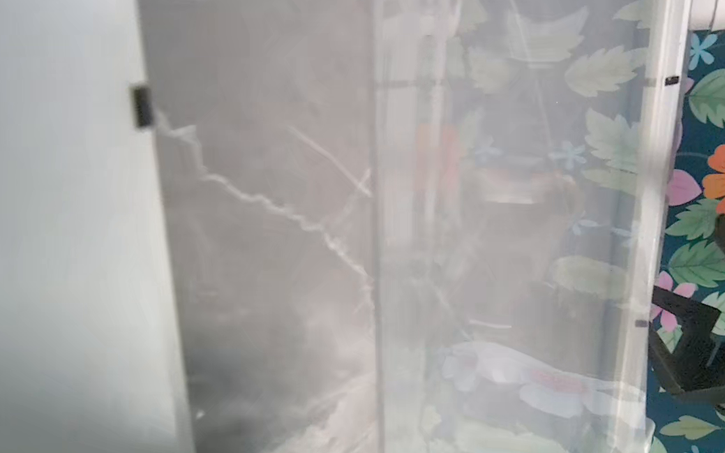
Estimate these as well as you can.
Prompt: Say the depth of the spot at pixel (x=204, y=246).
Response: 88 mm

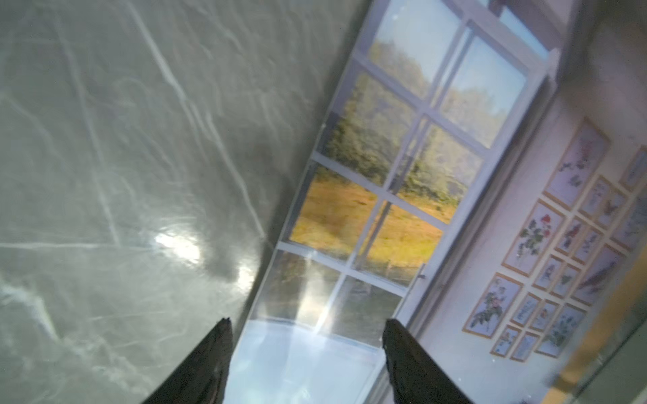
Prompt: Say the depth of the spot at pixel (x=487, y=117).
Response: 125 mm

